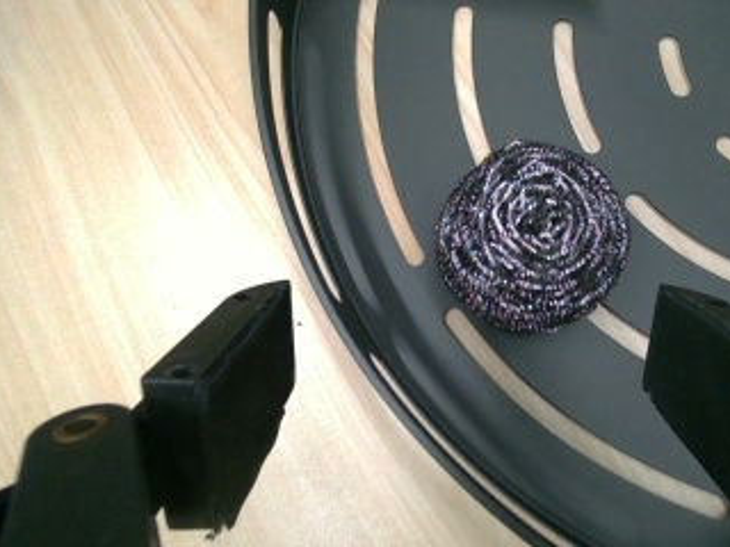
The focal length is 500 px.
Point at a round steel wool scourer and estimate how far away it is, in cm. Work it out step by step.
Location: (530, 229)
Endpoints: (480, 314), (587, 161)
Size in pixels = √((587 - 480)² + (314 - 161)²) = 187 px
Actual size ≈ 5.9 cm
Distance = focal length · actual size / size in pixels = 500 · 5.9 / 187 = 15.8 cm
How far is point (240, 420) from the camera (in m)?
0.074
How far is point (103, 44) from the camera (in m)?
0.218
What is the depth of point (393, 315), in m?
0.189
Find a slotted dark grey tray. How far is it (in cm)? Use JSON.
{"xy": [528, 418], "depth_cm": 18.0}
